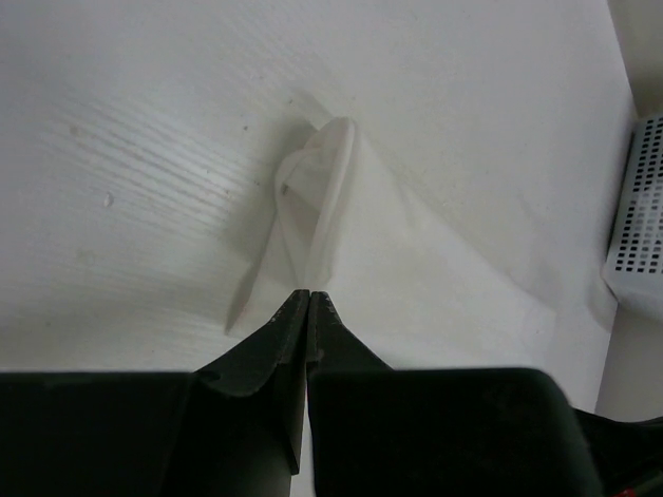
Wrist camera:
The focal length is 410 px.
3D dist pixel (100, 113) to pixel (376, 153) = 14.2 cm.
z offset pixel (147, 180) from pixel (125, 406) = 12.1 cm.
depth reading for pixel (376, 153) = 23.6 cm.
estimated 3D distance, pixel (147, 180) to pixel (125, 406) = 13.8 cm.
pixel (100, 113)-to-pixel (498, 335) depth gap = 23.9 cm.
nearest pick (pixel (358, 94), pixel (131, 330)) = Pixel (131, 330).
